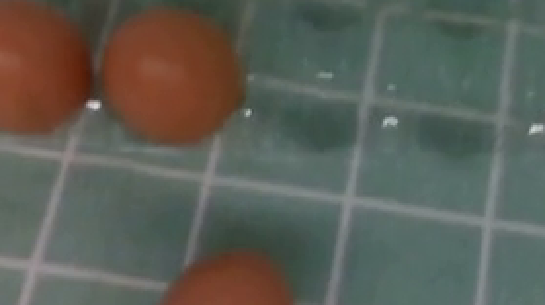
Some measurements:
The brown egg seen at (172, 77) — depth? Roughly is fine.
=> 0.35 m
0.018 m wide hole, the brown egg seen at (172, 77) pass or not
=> No
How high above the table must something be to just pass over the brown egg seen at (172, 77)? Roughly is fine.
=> 0.06 m
